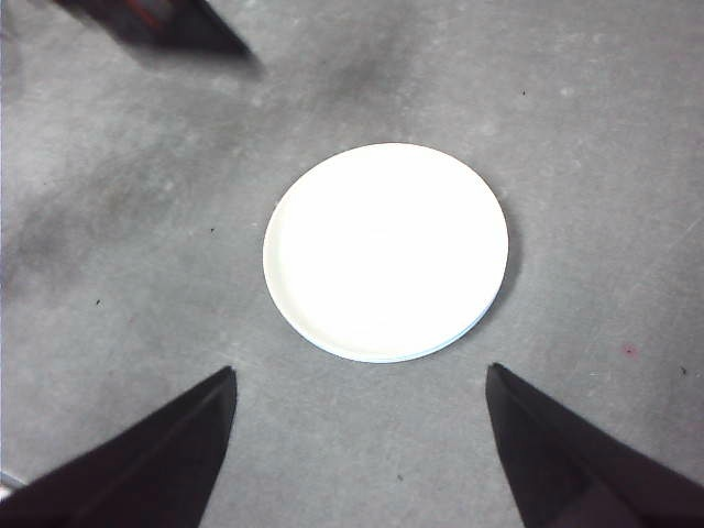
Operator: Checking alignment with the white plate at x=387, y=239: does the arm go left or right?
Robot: For the white plate at x=387, y=239, it's right.
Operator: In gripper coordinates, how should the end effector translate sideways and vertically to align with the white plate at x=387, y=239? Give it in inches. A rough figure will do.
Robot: Go 1 in to the right and 3 in down.
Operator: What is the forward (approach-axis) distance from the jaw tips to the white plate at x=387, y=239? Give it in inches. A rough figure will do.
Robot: 12 in.
